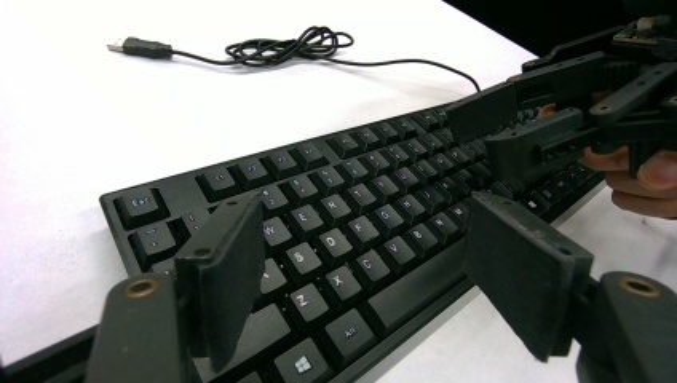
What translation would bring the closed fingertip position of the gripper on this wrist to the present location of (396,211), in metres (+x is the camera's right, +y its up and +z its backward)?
(0.024, -0.004, -0.089)

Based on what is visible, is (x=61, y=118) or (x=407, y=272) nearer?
(x=407, y=272)

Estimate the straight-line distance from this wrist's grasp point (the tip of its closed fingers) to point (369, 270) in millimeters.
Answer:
62

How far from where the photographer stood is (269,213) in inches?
6.90

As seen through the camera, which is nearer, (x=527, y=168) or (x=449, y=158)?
(x=527, y=168)

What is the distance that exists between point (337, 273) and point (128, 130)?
0.163 meters

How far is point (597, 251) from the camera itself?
253 millimetres

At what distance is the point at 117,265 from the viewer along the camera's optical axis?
15.8cm

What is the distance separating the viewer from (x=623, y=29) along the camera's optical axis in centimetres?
19.9

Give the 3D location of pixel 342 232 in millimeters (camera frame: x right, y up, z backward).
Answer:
(2, -21, -182)

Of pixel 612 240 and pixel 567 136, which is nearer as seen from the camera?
pixel 567 136

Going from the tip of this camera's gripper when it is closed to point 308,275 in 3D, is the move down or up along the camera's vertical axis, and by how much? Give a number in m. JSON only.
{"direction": "down", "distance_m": 0.031}

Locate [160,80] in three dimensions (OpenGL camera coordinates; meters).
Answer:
(-0.135, 0.084, -0.261)

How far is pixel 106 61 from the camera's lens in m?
0.261

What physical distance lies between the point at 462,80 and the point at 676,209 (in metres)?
0.243

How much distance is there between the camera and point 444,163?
0.239 m

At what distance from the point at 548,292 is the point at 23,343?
0.577ft

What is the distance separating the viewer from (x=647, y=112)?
0.145 metres

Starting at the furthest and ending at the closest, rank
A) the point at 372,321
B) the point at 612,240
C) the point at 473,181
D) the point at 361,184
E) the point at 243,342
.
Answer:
1. the point at 612,240
2. the point at 473,181
3. the point at 361,184
4. the point at 372,321
5. the point at 243,342

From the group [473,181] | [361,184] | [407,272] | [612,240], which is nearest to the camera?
[407,272]

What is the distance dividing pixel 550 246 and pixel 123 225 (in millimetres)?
162

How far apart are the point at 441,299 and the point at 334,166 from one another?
0.096m

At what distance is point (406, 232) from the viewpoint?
0.190m

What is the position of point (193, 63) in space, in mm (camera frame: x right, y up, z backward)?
(-121, 107, -288)

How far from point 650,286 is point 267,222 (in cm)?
14.0

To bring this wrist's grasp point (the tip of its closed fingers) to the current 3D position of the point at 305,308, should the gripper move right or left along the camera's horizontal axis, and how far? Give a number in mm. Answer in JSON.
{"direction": "left", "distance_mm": 23}

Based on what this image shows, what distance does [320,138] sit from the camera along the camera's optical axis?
227 mm
